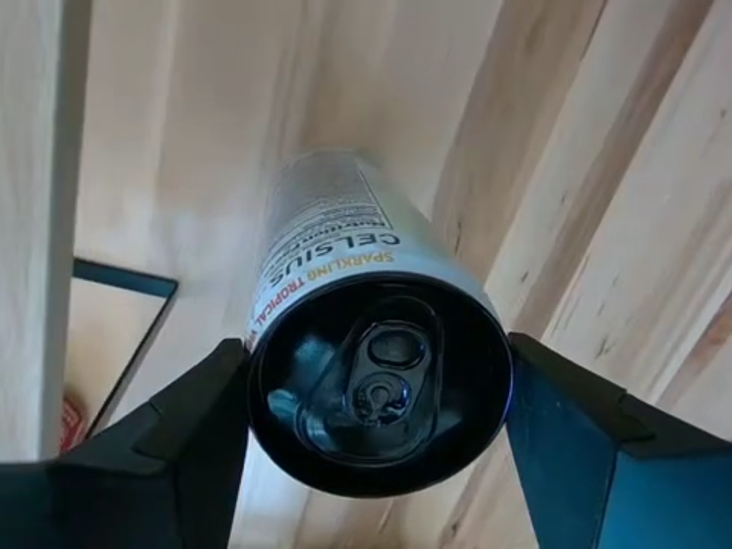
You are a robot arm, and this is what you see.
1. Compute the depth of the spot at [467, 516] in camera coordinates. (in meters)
0.346 m.
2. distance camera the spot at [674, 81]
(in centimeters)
23.8 cm.
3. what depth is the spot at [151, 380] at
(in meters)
0.280 m.
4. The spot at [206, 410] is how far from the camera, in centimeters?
7.0 cm.
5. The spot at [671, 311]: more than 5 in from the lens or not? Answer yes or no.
Yes.
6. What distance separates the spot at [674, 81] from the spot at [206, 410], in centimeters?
25.8 cm.
